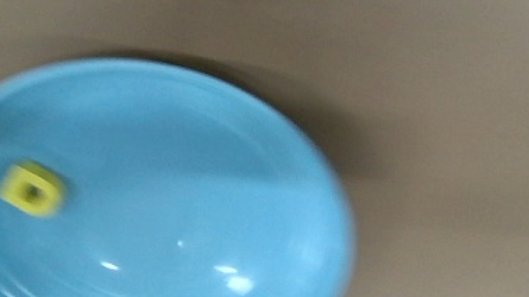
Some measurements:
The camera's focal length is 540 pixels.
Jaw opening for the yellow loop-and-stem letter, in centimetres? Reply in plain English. My estimate is 2.9 centimetres.
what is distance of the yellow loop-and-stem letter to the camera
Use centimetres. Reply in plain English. It's roughly 26.1 centimetres from the lens.
